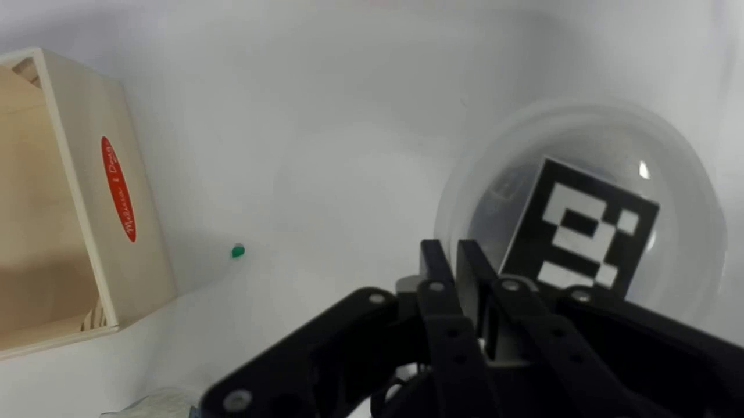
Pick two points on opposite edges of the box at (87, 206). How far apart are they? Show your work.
Actual size ≈ 13.5 cm
Endpoints: (87, 68), (87, 338)
Size in pixels = 338 − 68 = 270 px
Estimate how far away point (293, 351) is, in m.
0.098
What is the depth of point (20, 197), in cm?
25.1
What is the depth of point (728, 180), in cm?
26.2
